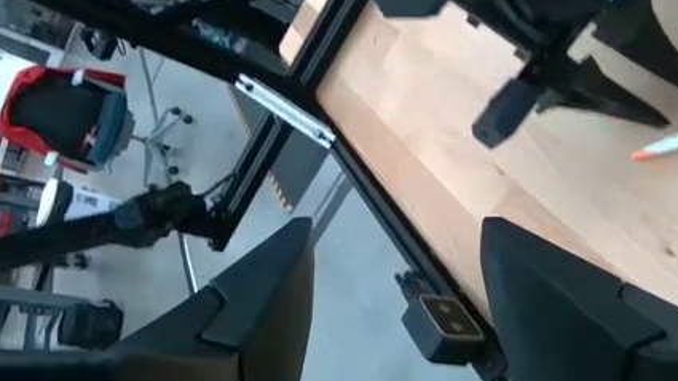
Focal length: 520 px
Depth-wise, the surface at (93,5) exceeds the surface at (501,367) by 7.3 in.
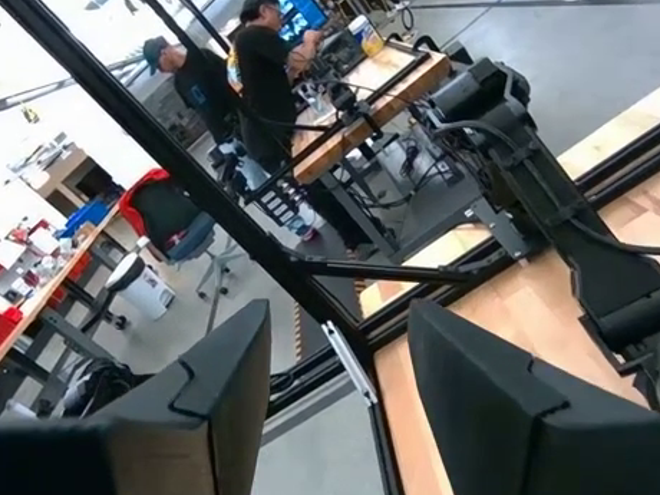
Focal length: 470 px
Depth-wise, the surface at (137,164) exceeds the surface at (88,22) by 33.7 in.
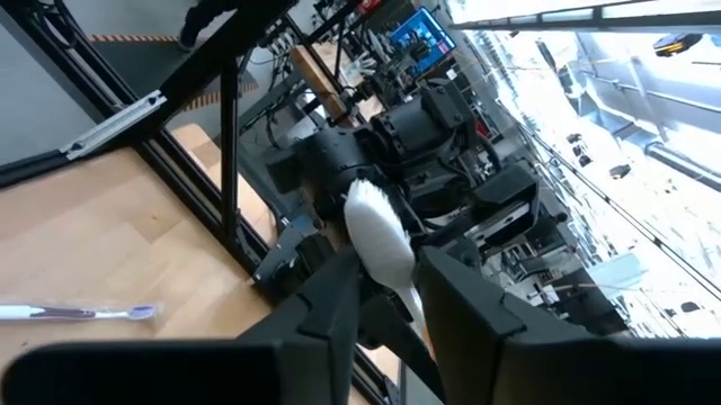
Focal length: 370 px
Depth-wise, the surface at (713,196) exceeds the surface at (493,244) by 125.2 in.
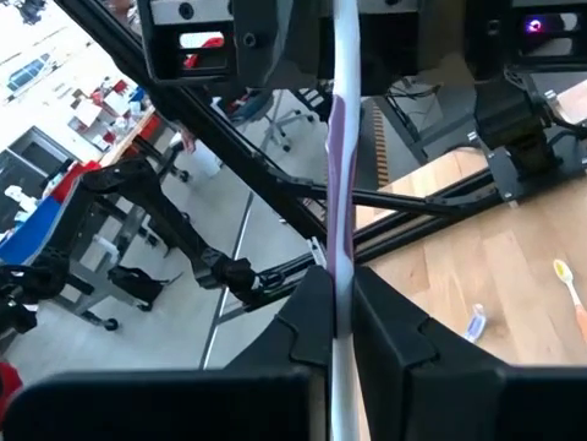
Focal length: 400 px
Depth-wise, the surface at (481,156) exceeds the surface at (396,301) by 24.4 in.
